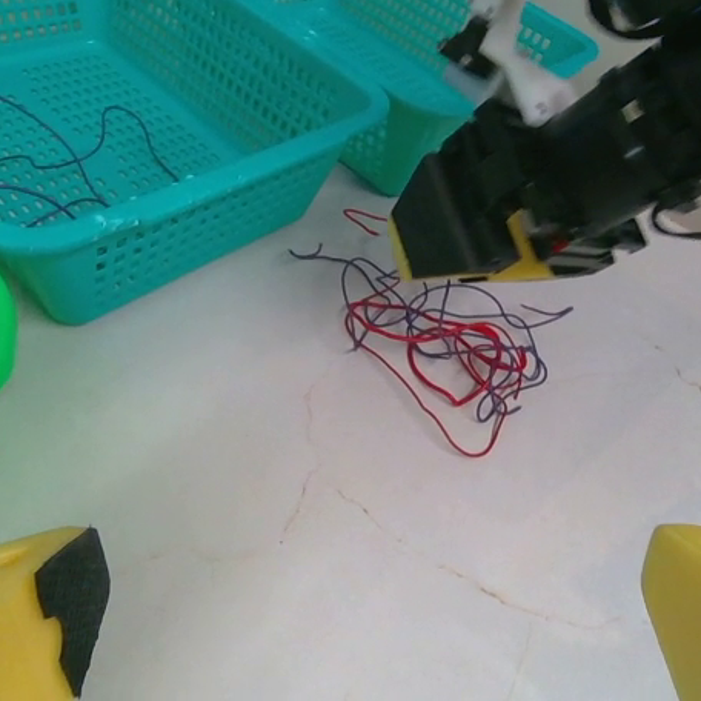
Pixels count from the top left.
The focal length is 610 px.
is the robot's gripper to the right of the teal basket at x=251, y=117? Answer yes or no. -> yes
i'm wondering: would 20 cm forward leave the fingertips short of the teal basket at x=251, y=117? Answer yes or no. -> yes
